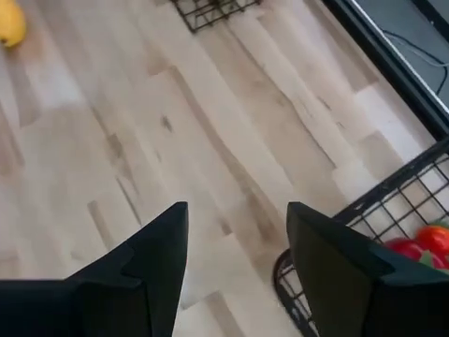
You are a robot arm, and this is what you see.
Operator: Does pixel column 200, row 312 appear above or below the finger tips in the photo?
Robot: Below
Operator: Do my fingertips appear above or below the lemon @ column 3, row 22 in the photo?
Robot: Below
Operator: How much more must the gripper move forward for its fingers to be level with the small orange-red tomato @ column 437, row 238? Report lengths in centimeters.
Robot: ~17 centimeters
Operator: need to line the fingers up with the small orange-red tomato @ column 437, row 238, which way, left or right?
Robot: Right
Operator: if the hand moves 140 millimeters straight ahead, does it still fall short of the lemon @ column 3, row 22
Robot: Yes
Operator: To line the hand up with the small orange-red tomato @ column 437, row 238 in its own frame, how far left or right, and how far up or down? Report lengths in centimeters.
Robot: 22 centimeters to the right, 12 centimeters down
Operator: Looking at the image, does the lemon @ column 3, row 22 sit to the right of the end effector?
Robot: No
